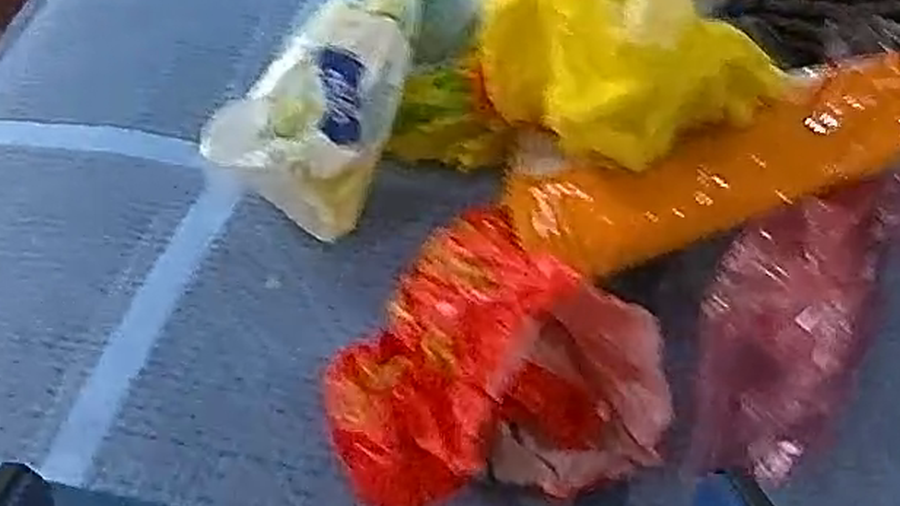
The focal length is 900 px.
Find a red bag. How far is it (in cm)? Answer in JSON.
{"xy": [502, 360], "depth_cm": 14.3}
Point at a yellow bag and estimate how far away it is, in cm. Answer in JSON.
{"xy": [600, 51], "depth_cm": 14.4}
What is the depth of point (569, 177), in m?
0.17
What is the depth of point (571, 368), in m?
0.15
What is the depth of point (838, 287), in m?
0.14
